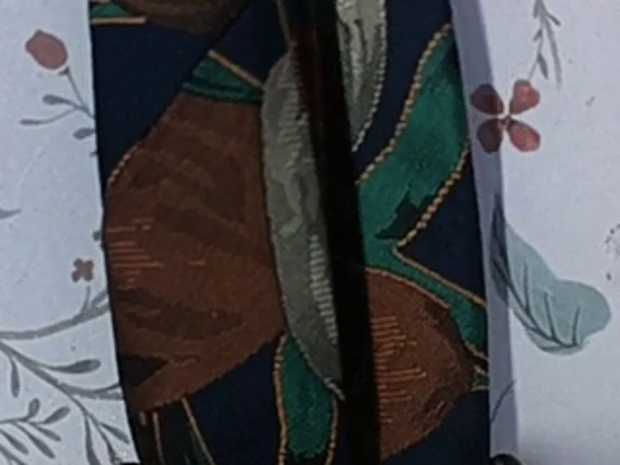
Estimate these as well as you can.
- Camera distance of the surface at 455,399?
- 8.9 cm
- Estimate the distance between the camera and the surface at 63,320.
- 10.2 cm
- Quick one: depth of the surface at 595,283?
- 10.1 cm
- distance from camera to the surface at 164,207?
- 8.4 cm
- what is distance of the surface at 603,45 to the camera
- 9.9 cm
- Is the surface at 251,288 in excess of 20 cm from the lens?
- no
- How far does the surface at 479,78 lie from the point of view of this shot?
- 10.0 cm
